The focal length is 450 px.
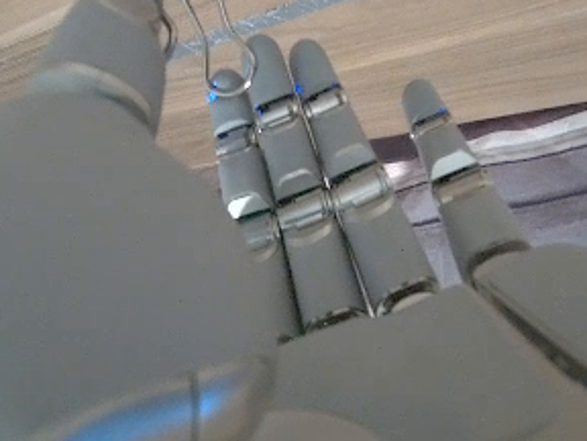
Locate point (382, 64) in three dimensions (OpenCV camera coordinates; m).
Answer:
(0.081, -0.130, 0.409)

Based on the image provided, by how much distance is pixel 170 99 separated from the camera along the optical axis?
0.48m

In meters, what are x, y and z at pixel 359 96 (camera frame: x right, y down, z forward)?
(0.069, -0.119, 0.472)

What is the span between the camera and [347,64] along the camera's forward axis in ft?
1.34

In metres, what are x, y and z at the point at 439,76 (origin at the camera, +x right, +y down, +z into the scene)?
(0.139, -0.126, 0.428)

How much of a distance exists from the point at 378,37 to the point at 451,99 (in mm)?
141

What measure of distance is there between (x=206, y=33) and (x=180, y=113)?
0.540ft

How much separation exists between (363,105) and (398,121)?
6.3cm

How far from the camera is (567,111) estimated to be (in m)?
0.49

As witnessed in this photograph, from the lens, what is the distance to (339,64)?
0.41 meters

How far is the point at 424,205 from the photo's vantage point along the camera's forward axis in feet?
1.83

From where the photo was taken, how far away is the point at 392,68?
1.364 feet

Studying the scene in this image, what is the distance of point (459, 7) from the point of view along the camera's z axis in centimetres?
33.3

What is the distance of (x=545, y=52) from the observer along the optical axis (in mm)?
388

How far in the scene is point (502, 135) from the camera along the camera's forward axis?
0.53 metres
